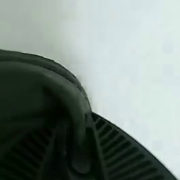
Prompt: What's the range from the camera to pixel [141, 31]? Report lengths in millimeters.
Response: 174

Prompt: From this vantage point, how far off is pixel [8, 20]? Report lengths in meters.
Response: 0.171

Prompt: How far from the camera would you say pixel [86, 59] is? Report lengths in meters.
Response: 0.177

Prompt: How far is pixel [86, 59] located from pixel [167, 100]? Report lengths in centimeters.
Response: 5.5

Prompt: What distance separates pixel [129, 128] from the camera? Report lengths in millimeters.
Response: 188

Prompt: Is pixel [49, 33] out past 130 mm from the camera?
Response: Yes

